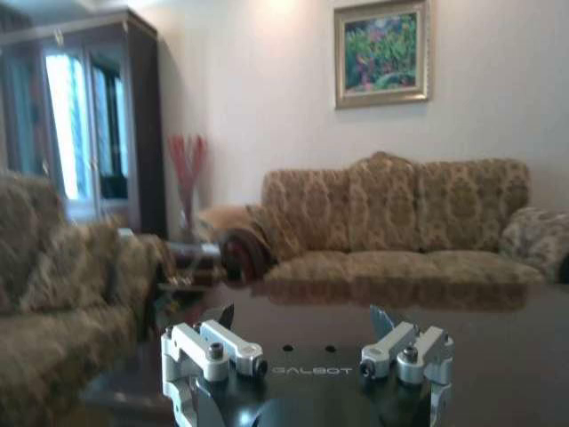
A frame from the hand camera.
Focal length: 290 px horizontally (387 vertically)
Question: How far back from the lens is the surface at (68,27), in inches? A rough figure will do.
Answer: 107 in

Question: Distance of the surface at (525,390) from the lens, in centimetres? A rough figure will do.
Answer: 61 cm

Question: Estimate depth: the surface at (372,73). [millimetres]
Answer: 2544 mm

